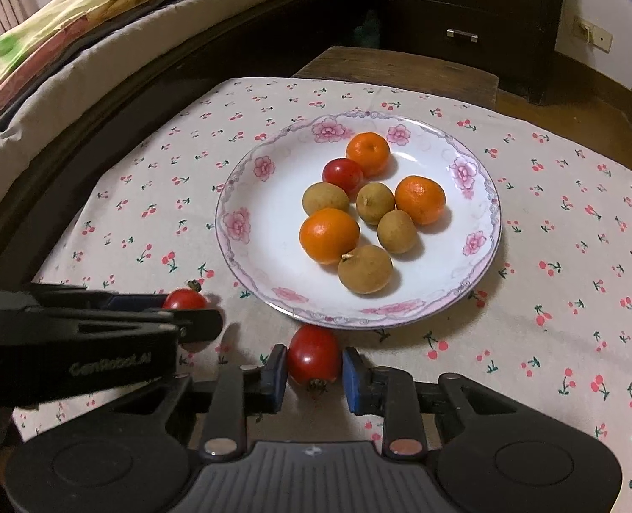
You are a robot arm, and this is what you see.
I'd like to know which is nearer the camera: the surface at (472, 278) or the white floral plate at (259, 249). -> The surface at (472, 278)
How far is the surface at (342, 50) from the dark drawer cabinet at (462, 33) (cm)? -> 55.4 centimetres
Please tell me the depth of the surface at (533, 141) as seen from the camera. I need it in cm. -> 24.5 centimetres
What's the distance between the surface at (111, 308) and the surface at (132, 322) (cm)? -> 6.8 centimetres
